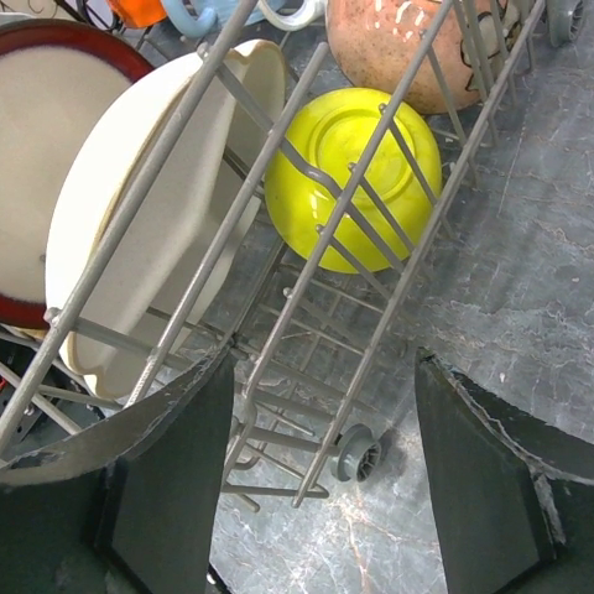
[request] Measured against the cream three-section plate seen at [159, 256], does the lime-green bowl seen at [333, 124] sit left or right in the frame?
[reply] Right.
[request] Down or up: in the picture, where is the lime-green bowl seen at [333, 124] compared with the cream three-section plate seen at [159, 256]?
[reply] Up.
